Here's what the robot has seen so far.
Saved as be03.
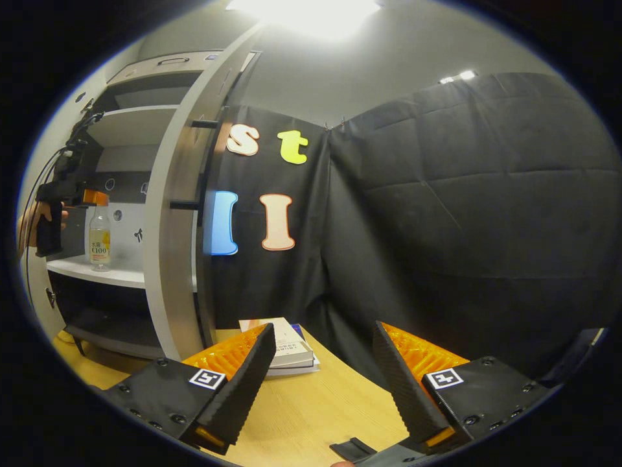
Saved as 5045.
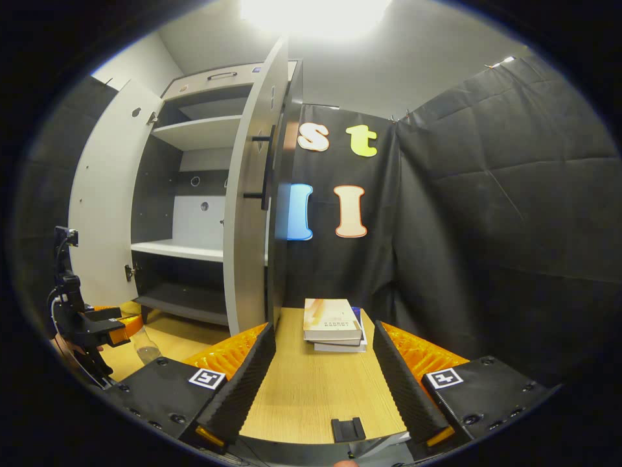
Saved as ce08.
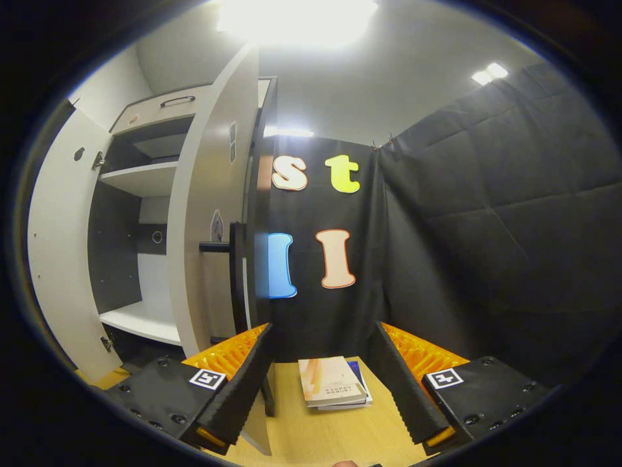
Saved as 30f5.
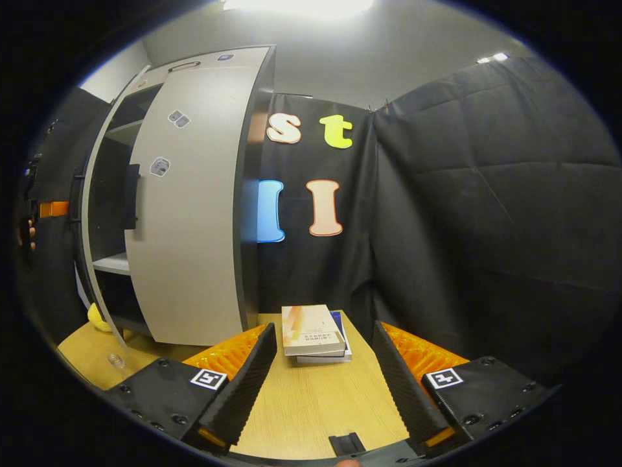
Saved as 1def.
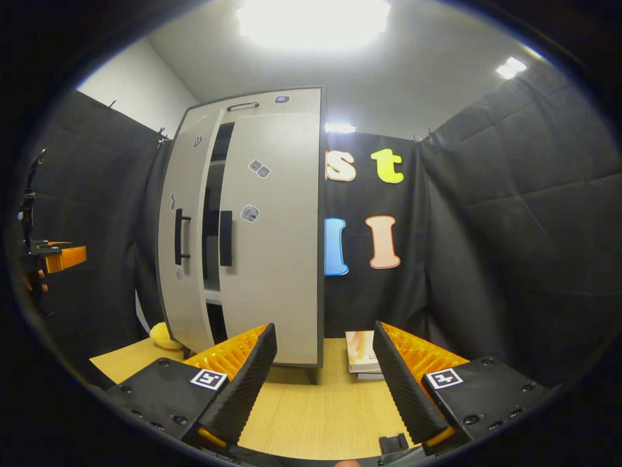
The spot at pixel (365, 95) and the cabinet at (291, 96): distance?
approximately 82.7 cm
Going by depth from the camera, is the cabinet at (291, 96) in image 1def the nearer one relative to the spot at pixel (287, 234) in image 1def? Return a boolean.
false
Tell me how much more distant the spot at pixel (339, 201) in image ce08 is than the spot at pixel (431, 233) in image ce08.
approximately 26.2 cm
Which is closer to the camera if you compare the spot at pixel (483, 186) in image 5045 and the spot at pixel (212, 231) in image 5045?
the spot at pixel (483, 186) in image 5045
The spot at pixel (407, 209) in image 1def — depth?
approximately 106.6 cm
